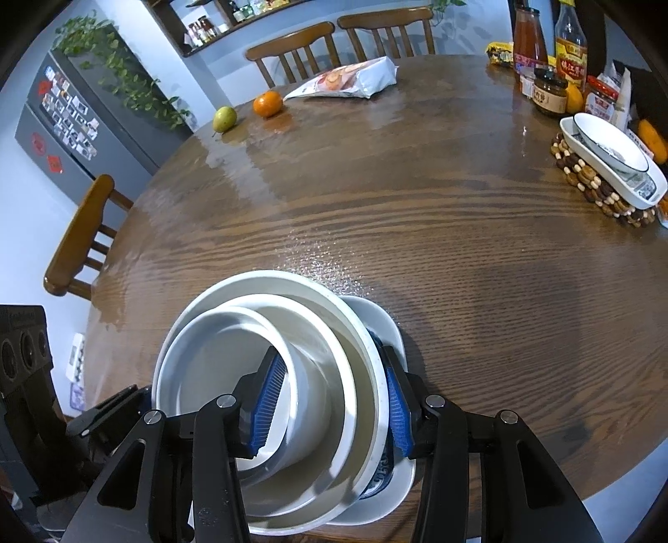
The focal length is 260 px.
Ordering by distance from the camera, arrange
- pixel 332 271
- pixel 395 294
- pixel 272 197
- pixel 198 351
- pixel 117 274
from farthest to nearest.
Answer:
pixel 117 274
pixel 272 197
pixel 332 271
pixel 395 294
pixel 198 351

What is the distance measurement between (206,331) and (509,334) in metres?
0.185

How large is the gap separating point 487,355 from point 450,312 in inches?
1.57

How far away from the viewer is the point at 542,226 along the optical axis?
16.3 centimetres

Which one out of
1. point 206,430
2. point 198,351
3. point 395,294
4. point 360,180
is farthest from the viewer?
point 360,180

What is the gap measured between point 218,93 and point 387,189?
4.954 ft

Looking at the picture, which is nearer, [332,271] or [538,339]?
[538,339]

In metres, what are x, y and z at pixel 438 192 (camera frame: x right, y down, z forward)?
(0.098, -0.086, 0.213)

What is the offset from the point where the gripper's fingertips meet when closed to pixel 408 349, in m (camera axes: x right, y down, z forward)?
(0.049, 0.006, 0.032)

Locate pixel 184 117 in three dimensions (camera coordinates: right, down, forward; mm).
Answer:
(-858, -979, 1085)

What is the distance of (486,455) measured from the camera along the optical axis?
60mm

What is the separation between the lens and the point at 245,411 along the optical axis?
7.3 centimetres

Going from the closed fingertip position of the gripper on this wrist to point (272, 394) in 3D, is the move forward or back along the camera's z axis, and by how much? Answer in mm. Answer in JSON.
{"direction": "back", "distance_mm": 38}

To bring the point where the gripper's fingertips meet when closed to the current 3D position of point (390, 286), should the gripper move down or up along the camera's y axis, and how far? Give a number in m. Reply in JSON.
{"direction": "up", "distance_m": 0.036}

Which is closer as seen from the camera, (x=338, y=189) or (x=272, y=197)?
(x=338, y=189)

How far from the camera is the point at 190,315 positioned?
135 mm

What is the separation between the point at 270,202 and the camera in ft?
0.918

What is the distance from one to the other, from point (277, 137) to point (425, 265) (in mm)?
333

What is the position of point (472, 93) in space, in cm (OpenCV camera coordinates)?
(22.9, -31.3, 28.4)

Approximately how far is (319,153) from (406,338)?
0.828 ft

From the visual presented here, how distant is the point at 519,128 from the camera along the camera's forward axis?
8.74 inches

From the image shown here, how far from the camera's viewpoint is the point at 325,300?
4.69 inches

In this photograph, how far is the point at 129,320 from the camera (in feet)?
0.929

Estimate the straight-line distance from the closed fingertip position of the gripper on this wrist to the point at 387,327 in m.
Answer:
0.040

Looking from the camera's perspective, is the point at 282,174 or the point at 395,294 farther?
the point at 282,174

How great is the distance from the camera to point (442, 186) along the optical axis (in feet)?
0.702

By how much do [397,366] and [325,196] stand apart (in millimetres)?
202
